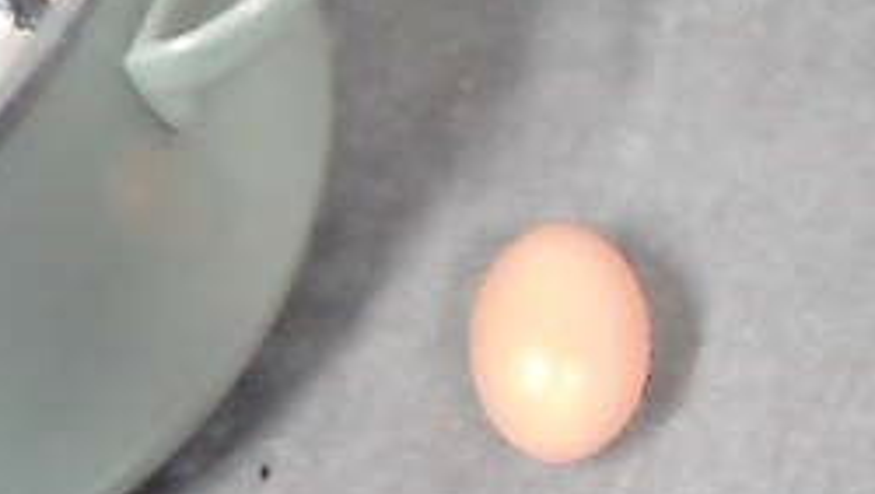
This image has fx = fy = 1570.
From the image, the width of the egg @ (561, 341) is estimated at 4.2 cm.
